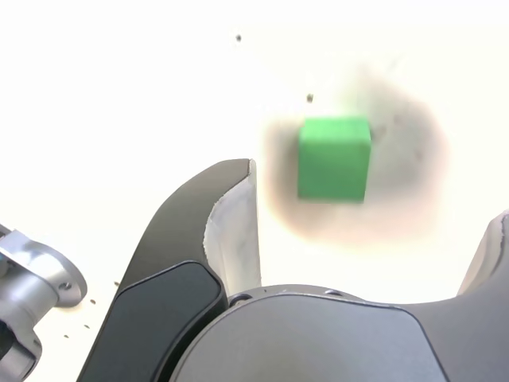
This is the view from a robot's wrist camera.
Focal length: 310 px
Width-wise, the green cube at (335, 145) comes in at 39 mm.
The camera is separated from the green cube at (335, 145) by 171 mm.
